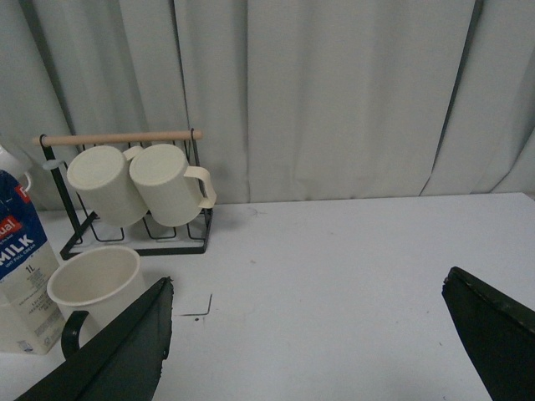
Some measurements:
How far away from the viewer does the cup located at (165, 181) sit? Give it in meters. about 0.422m
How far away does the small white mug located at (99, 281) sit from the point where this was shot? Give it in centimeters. about 41.3cm
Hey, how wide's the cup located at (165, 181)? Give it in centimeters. about 8.6cm
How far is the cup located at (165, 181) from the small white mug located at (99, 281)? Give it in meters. about 0.150m
